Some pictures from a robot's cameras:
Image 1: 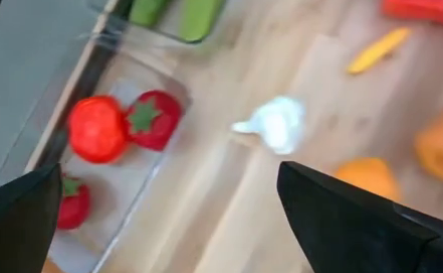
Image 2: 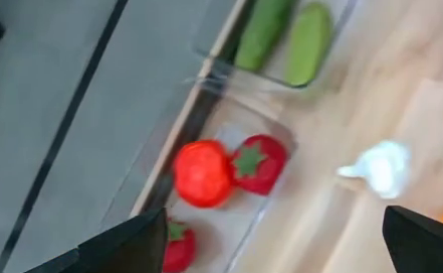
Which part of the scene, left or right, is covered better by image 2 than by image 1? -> left
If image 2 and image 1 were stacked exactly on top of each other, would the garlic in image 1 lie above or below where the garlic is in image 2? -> above
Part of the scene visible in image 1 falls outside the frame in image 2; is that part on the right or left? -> right
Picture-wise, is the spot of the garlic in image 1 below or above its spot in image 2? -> above
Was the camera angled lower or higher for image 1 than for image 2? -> lower
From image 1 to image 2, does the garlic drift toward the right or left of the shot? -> right
